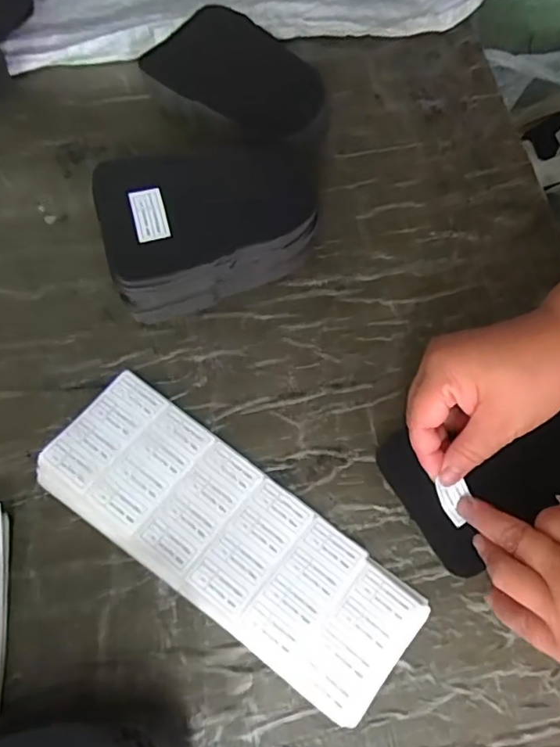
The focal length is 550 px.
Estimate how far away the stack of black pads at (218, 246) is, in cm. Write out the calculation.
Endpoints: (95, 210), (318, 210)
Actual span ≈ 16.4 cm
Span in the image = 318 − 95 = 223 px
Depth = focal length × actual span ÷ span in the image = 550 × 16.4 ÷ 223 = 40.4 cm
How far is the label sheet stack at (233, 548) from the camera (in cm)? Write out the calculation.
Endpoints: (75, 420), (392, 672)
Actual span ≈ 26.0 cm
Span in the image = √((392 − 75)² + (672 − 420)²) = 405 px
Depth = focal length × actual span ÷ span in the image = 550 × 26.0 ÷ 405 = 35.3 cm
